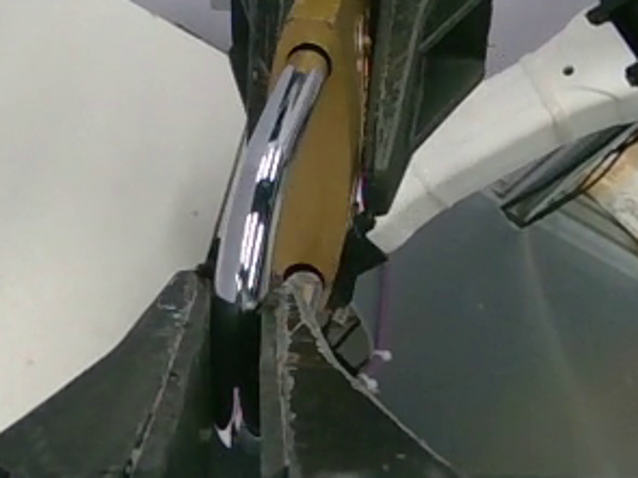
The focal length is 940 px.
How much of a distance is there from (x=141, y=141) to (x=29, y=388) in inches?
9.39

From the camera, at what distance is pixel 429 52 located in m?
0.241

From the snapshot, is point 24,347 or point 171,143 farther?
point 171,143

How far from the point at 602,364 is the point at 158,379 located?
0.870m

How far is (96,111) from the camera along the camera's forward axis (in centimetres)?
73.8

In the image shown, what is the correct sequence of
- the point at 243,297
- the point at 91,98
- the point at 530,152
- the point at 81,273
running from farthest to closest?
the point at 91,98 > the point at 81,273 > the point at 530,152 > the point at 243,297

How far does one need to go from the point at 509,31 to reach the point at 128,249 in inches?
16.10

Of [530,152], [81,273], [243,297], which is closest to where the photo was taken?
[243,297]

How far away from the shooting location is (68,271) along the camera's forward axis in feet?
2.115

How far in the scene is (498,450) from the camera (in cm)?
78.0

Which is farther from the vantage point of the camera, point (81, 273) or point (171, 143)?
point (171, 143)

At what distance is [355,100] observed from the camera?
194 millimetres

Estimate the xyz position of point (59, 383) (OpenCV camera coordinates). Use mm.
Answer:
(-167, 92, 598)

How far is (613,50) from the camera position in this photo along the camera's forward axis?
56.2 centimetres

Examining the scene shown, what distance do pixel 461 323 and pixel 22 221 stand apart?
39.2 cm

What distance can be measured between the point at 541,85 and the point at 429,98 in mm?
357

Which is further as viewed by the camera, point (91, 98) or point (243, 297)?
point (91, 98)

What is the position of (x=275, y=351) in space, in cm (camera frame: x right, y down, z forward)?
(-0.5, 1.3, 11.0)

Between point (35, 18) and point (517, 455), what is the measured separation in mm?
537

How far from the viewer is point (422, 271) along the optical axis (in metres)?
0.849

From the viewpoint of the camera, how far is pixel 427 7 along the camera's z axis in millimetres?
202

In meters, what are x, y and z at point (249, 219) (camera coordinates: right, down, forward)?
(-0.011, -0.003, 0.147)

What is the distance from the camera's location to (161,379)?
98mm
